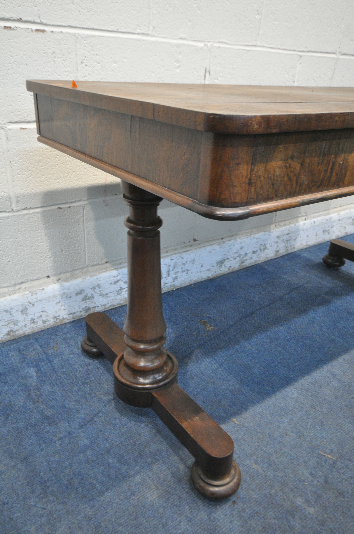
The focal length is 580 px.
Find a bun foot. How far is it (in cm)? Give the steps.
Position in the image: (216, 485)
Edge pixels: (192, 481), (239, 484)
Span in the image = √((239 - 192)² + (484 - 481)²) = 47 px
Real span ≈ 9.6 cm
Distance = focal length · real span / span in the image = 580 · 9.6 / 47 = 118.5 cm
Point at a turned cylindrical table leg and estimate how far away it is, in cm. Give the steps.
Position in the image: (144, 305)
Edge pixels: (142, 189), (144, 404)
Span in the image = √((144 - 142)² + (404 - 189)²) = 215 px
Real span ≈ 47.8 cm
Distance = focal length · real span / span in the image = 580 · 47.8 / 215 = 128.9 cm
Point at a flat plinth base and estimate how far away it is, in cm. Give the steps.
Position in the image: (170, 409)
Edge pixels: (90, 314), (237, 487)
Span in the image = √((237 - 90)² + (487 - 314)²) = 227 px
Real span ≈ 50.1 cm
Distance = focal length · real span / span in the image = 580 · 50.1 / 227 = 128.0 cm
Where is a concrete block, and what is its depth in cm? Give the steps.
Position in the image: (139, 60)
Edge pixels: (79, 56), (206, 63)
Span in the image = √((206 - 79)² + (63 - 56)²) = 127 px
Real span ≈ 34.8 cm
Distance = focal length · real span / span in the image = 580 · 34.8 / 127 = 158.9 cm
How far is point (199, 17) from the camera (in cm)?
167.2
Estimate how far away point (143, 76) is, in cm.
162.4
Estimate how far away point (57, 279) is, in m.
1.673
